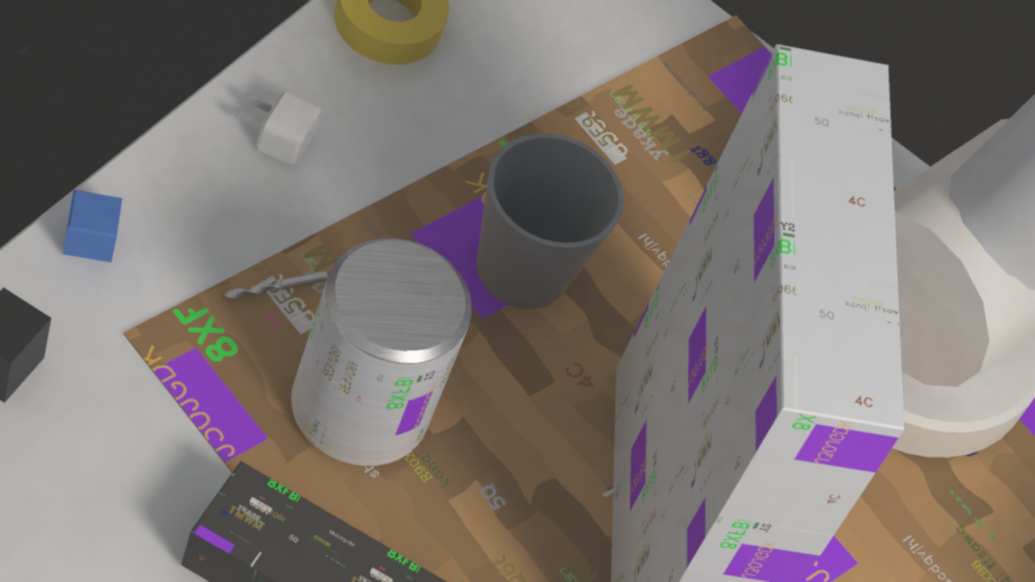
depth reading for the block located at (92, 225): 1.48 m.
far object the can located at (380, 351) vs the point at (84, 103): The point at (84, 103).
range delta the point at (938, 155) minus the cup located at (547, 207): 1.05 m.
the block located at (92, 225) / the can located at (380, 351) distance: 0.20 m.
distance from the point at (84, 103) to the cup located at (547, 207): 0.94 m.
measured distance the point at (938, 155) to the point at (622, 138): 1.03 m.
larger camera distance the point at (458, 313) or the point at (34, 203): The point at (34, 203).
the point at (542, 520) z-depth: 1.48 m.
